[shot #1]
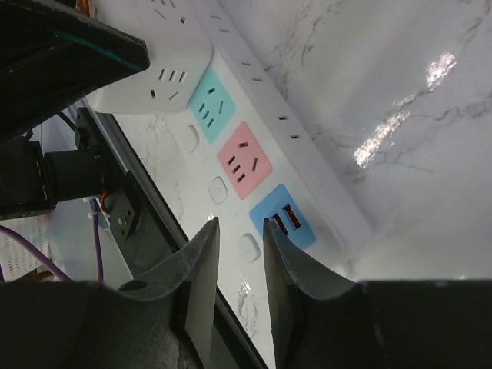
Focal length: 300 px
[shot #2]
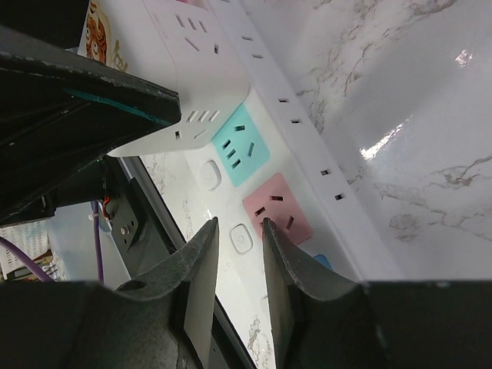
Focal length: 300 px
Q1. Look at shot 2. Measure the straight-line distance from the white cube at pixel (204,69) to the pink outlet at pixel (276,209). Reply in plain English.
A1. The Euclidean distance from the white cube at pixel (204,69) to the pink outlet at pixel (276,209) measures 71 mm.

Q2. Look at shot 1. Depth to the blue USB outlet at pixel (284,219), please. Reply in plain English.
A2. The distance between the camera and the blue USB outlet at pixel (284,219) comes out to 158 mm.

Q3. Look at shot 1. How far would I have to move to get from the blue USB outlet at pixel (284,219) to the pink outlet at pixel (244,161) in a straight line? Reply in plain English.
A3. The Euclidean distance from the blue USB outlet at pixel (284,219) to the pink outlet at pixel (244,161) measures 39 mm.

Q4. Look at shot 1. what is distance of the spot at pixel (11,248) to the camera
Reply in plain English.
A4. The distance between the lens and the spot at pixel (11,248) is 718 mm.

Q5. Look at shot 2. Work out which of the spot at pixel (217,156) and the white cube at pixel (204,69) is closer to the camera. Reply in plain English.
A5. Of the spot at pixel (217,156) and the white cube at pixel (204,69), the camera is closer to the white cube at pixel (204,69).

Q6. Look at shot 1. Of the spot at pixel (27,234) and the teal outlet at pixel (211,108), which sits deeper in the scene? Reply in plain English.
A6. Comparing the teal outlet at pixel (211,108) and the spot at pixel (27,234), the more distant object is the spot at pixel (27,234).

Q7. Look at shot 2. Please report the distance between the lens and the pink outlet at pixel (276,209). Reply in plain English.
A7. The distance from the camera to the pink outlet at pixel (276,209) is 147 mm.

